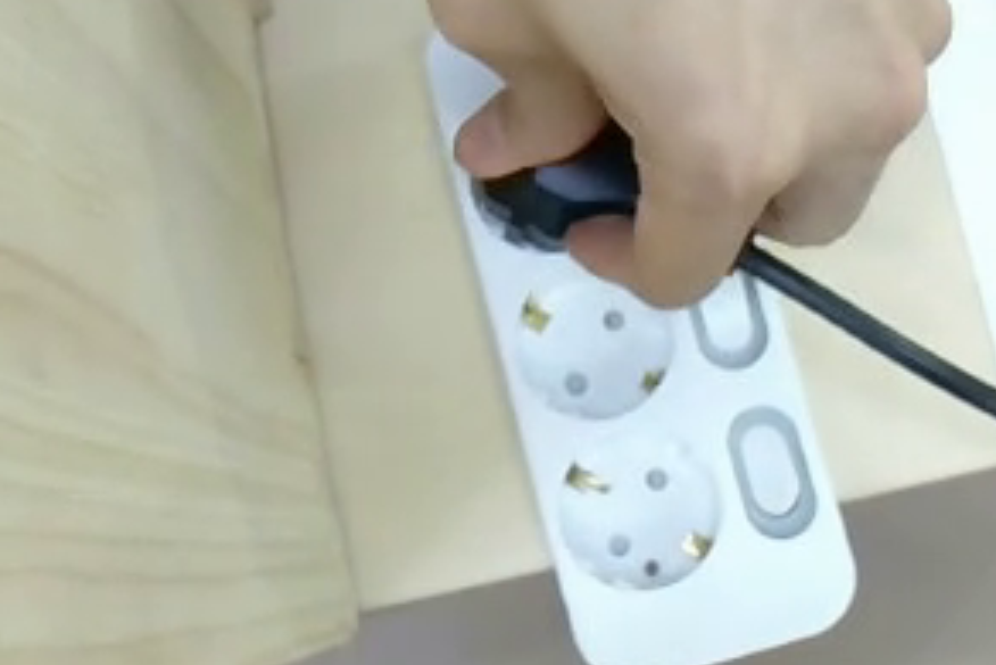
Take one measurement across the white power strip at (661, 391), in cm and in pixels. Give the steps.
Physical size ≈ 6.7 cm
Edges: (520, 430), (789, 356)
Size in pixels = √((789 − 520)² + (430 − 356)²) = 279 px
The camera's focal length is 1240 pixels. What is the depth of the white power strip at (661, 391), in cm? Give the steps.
Distance = focal length × physical size ÷ size in pixels = 1240 × 6.7 ÷ 279 = 29.8 cm
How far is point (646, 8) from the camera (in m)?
0.193
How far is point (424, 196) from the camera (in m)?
0.336
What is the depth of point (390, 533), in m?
0.328
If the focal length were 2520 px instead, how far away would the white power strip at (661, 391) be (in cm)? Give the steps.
Distance = focal length × physical size ÷ size in pixels = 2520 × 6.7 ÷ 279 = 60.5 cm
